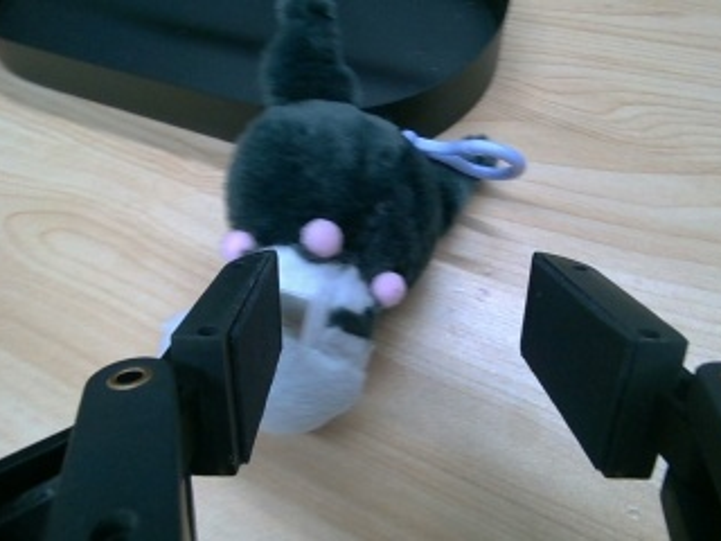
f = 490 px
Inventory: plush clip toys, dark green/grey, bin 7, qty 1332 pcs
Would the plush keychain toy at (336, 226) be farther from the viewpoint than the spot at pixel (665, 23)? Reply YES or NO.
NO
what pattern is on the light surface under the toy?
Light wood grain
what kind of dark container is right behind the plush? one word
Tray
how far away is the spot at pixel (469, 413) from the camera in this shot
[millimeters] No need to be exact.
156 mm
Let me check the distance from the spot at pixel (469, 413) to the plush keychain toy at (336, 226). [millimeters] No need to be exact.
74 mm
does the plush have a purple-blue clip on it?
Yes, there's a purple-blue clip attached to the plush.
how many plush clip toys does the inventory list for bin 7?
The inventory lists 1332 pcs in bin 7.
